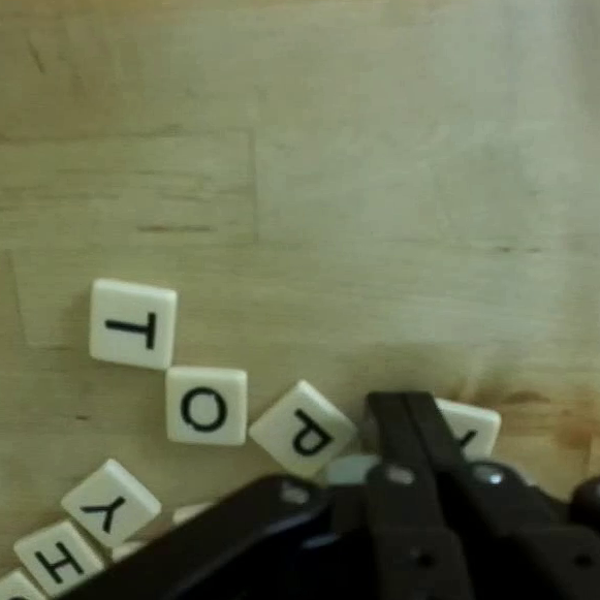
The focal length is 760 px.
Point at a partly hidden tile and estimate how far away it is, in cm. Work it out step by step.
Pixel: (113, 505)
Endpoints: (86, 479), (138, 531)
Size in pixels = sqrt((138 - 86)^2 + (531 - 479)^2) = 74 px
Physical size ≈ 1.9 cm
Distance = focal length * physical size / size in pixels = 760 * 1.9 / 74 = 19.5 cm
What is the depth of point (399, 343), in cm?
16.9
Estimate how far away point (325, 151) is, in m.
0.154
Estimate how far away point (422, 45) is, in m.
0.144
